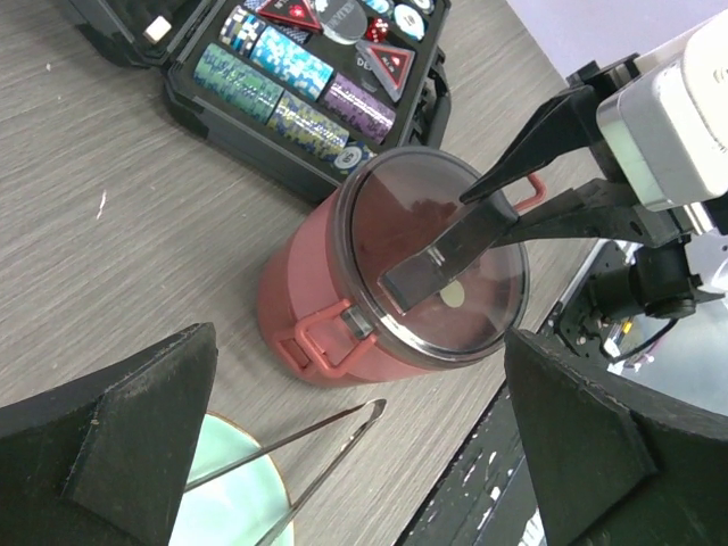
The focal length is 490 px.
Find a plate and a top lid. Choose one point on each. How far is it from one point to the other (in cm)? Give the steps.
Plate: at (234, 506), depth ≈ 35.5 cm
Top lid: at (398, 205), depth ≈ 30.1 cm
Difference in the image plane ≈ 24.0 cm
Depth difference = 35.5 − 30.1 = 5.4 cm
Total distance = √(difference in the image plane² + depth difference²) = √(24.0² + 5.4²) = 24.6 cm
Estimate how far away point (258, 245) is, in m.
0.441
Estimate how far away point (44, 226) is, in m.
0.362
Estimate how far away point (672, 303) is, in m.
0.535
